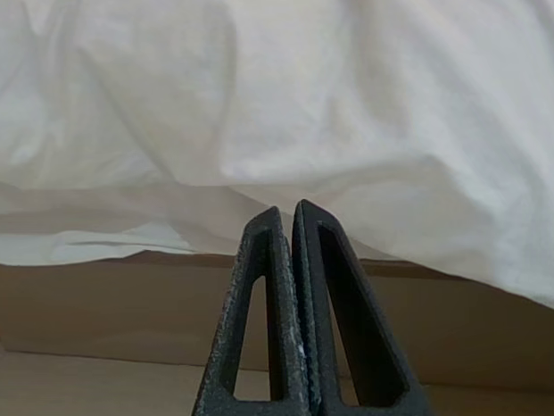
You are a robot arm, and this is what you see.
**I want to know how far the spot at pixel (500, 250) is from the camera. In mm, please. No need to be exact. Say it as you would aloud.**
four hundred forty-eight millimetres

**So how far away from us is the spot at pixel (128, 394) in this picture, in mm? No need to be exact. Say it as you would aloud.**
eight hundred seventy-two millimetres

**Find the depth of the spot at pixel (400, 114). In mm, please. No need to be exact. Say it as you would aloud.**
four hundred seventy-one millimetres

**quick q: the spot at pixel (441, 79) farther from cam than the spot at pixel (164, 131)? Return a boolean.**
false

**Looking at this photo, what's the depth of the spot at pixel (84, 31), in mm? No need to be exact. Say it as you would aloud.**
five hundred twenty-nine millimetres

